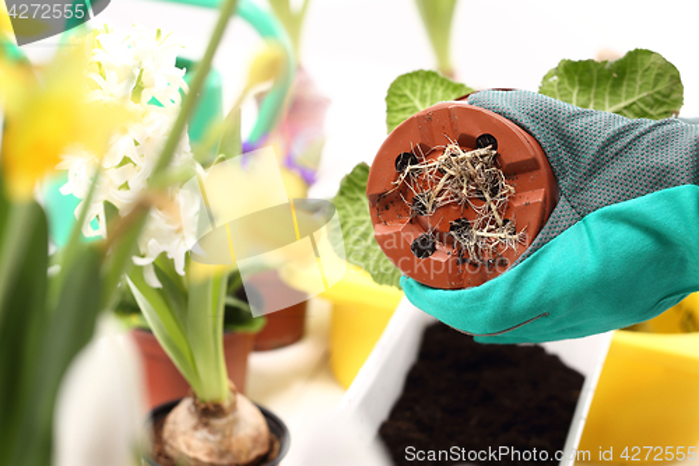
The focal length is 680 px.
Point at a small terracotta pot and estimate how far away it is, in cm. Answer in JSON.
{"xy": [439, 223], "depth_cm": 34.9}
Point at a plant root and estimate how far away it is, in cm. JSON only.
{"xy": [462, 192], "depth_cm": 33.9}
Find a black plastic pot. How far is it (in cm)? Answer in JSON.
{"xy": [267, 414], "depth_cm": 49.9}
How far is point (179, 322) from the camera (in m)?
0.453
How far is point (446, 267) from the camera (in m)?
0.348
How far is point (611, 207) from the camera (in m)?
0.329
